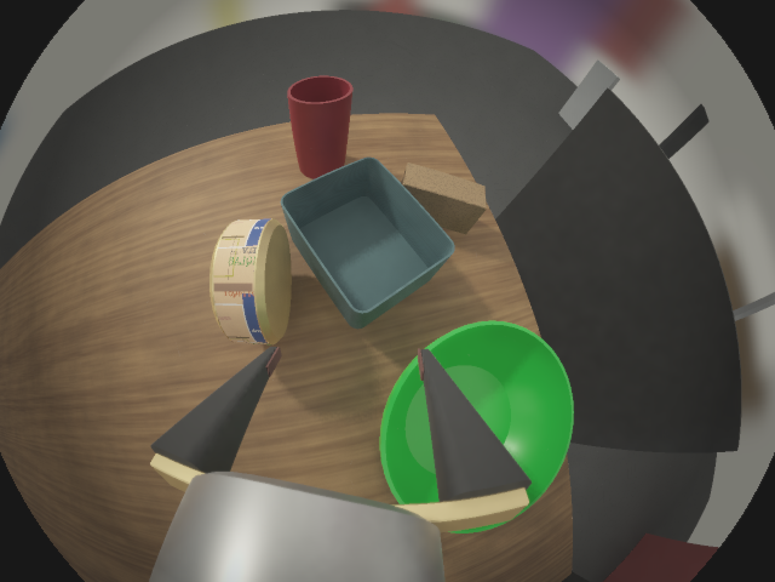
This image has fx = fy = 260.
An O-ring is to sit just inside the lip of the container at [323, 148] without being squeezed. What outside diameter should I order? 51 millimetres.
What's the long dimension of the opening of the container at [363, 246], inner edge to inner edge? 107 millimetres.
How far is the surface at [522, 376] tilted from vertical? 33°.
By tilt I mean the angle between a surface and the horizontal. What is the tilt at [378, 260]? 0°.
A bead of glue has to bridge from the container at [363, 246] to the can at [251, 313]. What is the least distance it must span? 6 millimetres.
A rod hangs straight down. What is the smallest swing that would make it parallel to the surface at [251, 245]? 82°.
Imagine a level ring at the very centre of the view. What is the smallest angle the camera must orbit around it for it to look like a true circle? 21°.
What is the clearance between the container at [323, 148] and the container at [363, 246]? 36 millimetres.
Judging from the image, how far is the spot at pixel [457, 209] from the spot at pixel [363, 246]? 91 millimetres.
